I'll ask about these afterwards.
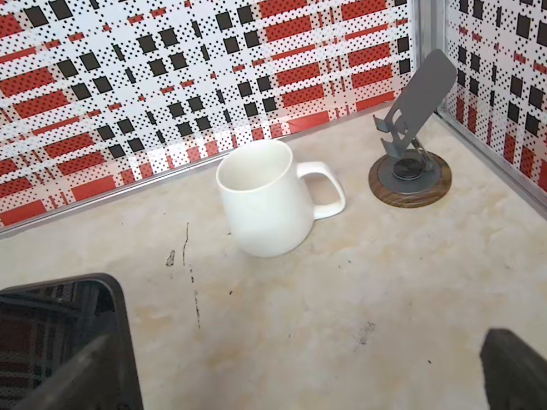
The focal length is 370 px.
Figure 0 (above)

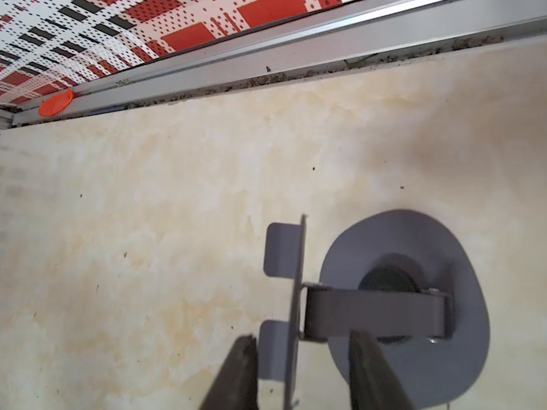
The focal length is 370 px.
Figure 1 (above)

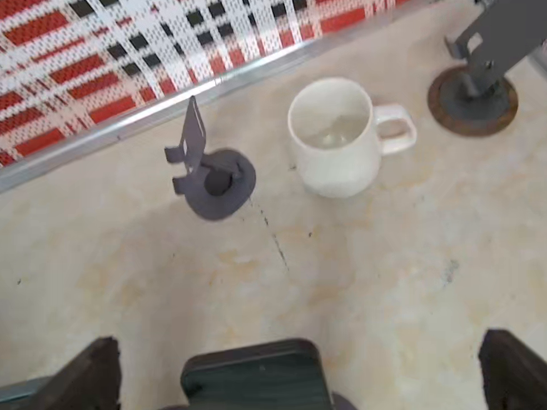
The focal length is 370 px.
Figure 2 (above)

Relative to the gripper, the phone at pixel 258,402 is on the left.
